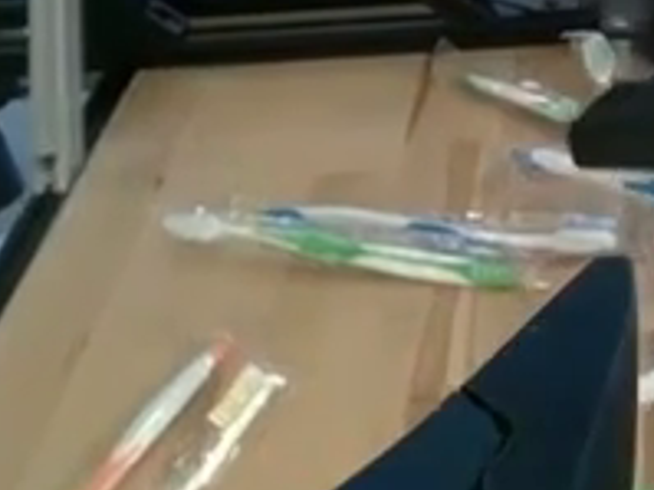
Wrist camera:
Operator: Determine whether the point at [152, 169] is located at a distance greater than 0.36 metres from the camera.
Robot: yes
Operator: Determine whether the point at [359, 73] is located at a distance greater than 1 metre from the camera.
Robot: no
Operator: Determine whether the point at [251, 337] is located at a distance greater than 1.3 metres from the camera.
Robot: no
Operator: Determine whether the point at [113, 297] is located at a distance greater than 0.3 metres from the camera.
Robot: yes
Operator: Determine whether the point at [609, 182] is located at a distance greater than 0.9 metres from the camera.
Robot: no
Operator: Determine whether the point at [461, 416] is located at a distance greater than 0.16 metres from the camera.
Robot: no
